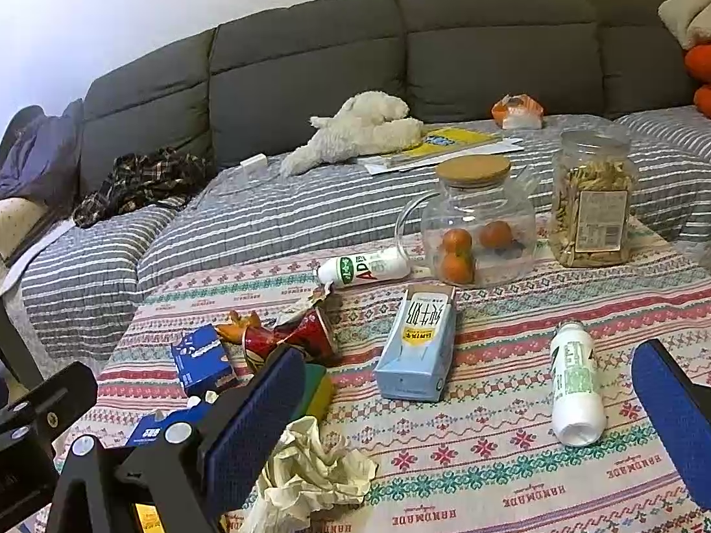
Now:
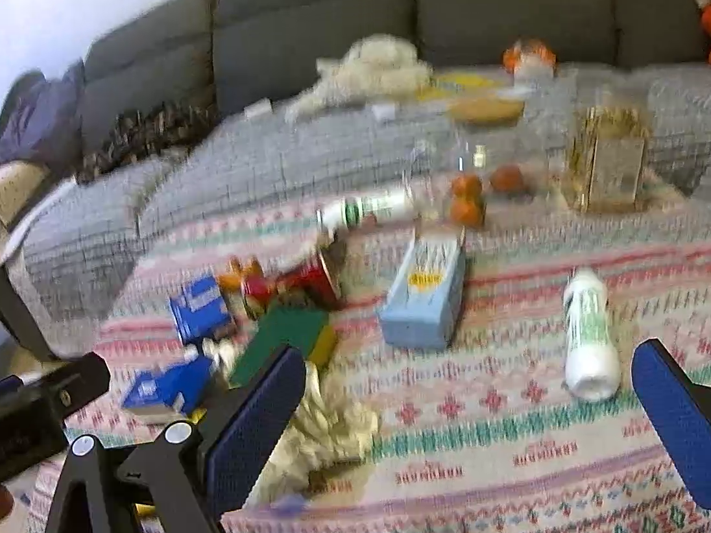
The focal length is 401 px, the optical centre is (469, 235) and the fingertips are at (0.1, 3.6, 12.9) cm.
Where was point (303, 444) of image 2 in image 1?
[304, 489]
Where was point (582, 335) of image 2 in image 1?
[567, 385]
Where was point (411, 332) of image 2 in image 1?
[405, 384]
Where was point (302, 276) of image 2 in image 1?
[300, 329]
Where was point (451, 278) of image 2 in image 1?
[442, 332]
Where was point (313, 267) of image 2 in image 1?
[310, 320]
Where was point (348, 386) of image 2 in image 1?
[345, 436]
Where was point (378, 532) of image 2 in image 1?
out of view
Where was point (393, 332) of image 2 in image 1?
[388, 385]
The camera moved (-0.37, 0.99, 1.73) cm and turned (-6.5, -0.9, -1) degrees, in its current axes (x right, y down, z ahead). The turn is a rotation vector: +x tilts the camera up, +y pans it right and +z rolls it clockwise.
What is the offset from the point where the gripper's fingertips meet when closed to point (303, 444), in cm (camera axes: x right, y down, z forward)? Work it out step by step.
Same point in image 1: (304, 489)
Lens distortion: too large to triangulate
Estimated depth: about 19.9 cm
Right of the camera: about -9.8 cm
Down from the camera: about 12.4 cm
From the fingertips = (right, down, depth) - fingertips = (-9.8, 12.4, 19.9) - (0.1, 3.6, 12.9) = (-9.9, 8.8, 7.0) cm
Between the fingers? no
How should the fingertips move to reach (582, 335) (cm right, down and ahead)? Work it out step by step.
Same point in image 1: (567, 385)
Lens distortion: too large to triangulate
Estimated depth: about 25.6 cm
Right of the camera: about 7.6 cm
Down from the camera: about 6.7 cm
From the fingertips = (right, down, depth) - fingertips = (7.6, 6.7, 25.6) - (0.1, 3.6, 12.9) = (7.5, 3.1, 12.7) cm
Between the fingers? no
